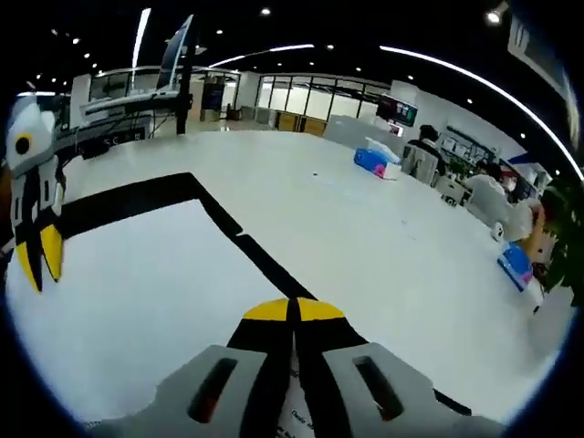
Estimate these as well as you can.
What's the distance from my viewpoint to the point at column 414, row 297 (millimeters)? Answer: Its depth is about 154 mm.
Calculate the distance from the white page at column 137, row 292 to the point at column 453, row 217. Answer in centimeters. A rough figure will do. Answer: Close to 67 cm.
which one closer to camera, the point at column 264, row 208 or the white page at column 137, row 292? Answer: It looks like the white page at column 137, row 292 is nearer.
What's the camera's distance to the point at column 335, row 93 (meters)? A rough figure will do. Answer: It's roughly 4.75 m from the lens.
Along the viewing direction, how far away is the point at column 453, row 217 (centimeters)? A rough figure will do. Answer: Looks like 42 cm.
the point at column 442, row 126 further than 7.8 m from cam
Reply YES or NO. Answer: NO
